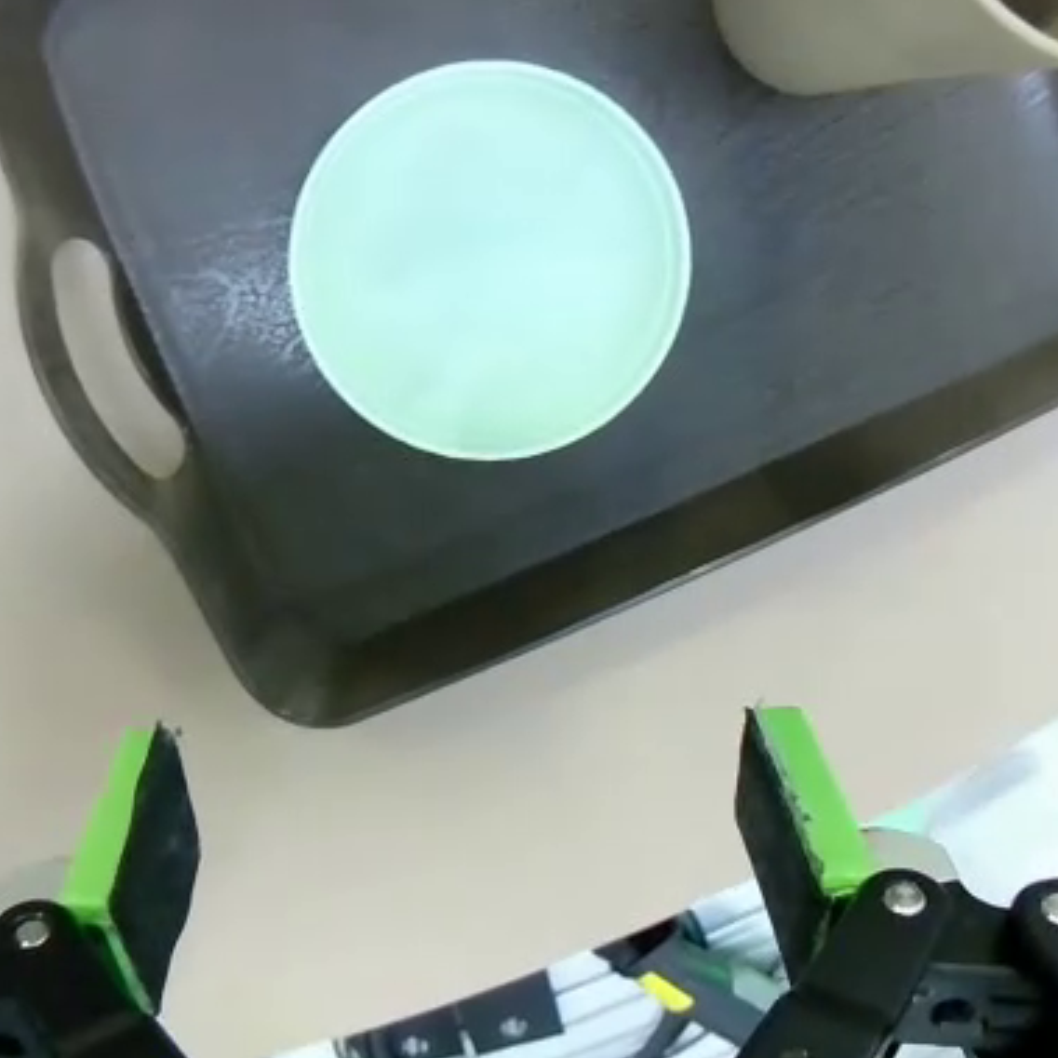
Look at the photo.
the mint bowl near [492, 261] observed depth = 288 millimetres.
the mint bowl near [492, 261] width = 114 millimetres.
